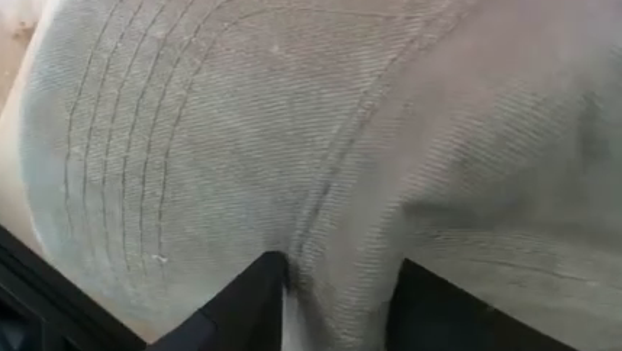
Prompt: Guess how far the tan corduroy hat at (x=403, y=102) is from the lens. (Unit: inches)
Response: 4.0 in.

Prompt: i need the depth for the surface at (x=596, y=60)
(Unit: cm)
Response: 9.7 cm.

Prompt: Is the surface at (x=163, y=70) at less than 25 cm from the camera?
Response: Yes.

